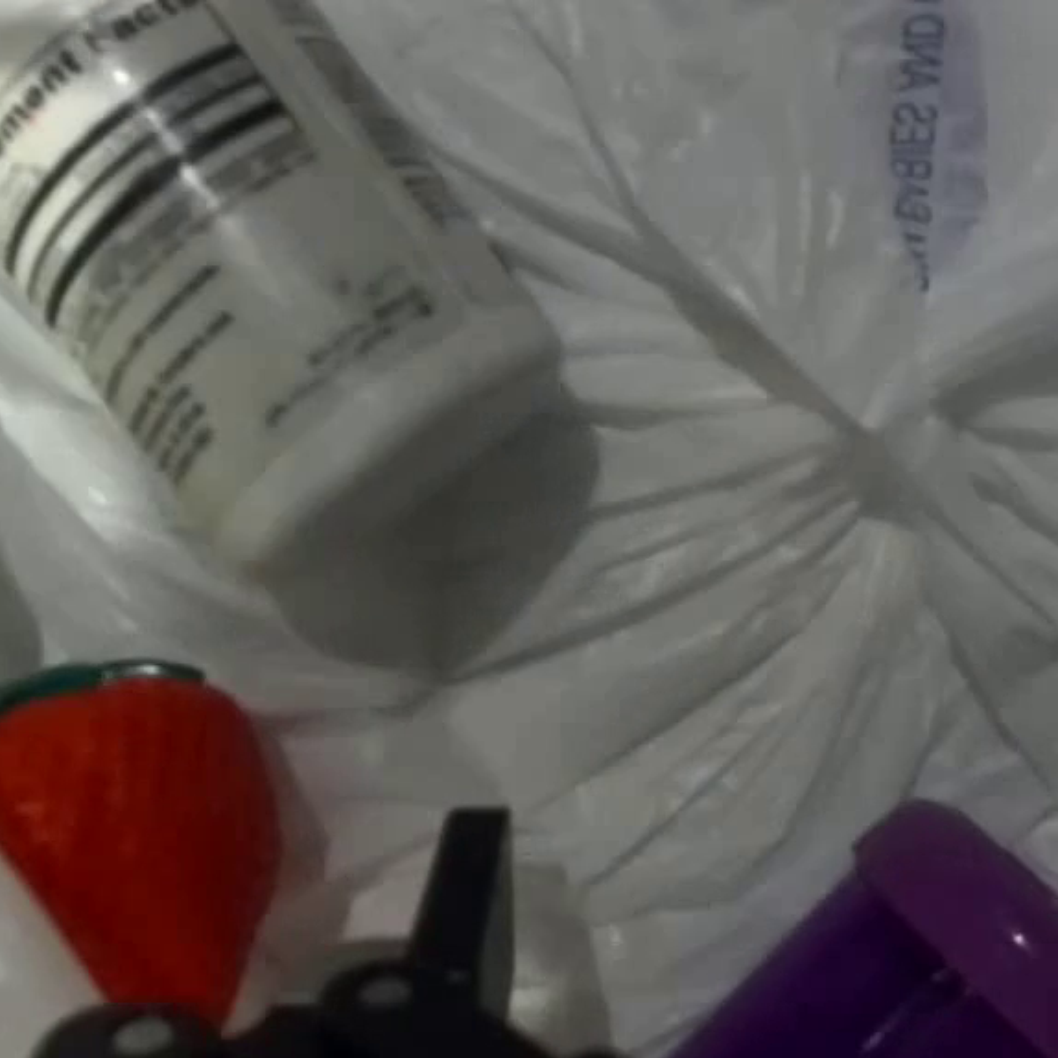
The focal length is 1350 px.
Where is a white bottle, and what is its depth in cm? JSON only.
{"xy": [188, 181], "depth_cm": 13.0}
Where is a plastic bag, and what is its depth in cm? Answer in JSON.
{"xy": [918, 546], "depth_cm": 17.6}
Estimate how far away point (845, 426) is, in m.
0.173
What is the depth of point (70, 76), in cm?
13.0
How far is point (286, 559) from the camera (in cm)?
14.4
